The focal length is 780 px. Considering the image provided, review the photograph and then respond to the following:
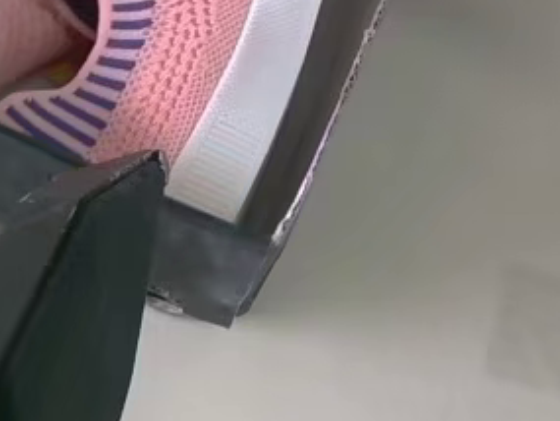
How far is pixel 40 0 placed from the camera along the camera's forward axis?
204 mm

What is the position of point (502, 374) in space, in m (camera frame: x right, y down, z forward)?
(0.068, 0.050, 0.236)

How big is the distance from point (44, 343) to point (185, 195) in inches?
3.95

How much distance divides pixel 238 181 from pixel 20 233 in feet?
0.309

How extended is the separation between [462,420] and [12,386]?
0.606 ft

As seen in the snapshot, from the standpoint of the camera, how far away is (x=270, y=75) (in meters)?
0.172

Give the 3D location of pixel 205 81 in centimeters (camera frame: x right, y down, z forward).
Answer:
(-1.7, -3.0, 18.1)

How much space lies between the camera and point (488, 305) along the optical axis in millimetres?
245

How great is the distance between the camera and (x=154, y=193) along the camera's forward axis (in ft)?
0.348

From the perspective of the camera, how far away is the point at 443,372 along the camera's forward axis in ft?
0.764

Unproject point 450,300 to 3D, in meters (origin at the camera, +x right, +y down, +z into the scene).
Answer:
(0.054, 0.028, 0.243)

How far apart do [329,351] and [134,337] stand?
13.8cm

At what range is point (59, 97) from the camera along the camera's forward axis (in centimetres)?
18.8

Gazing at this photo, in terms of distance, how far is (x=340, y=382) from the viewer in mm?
225

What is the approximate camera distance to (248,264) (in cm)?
17.2

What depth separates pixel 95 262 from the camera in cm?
8.2
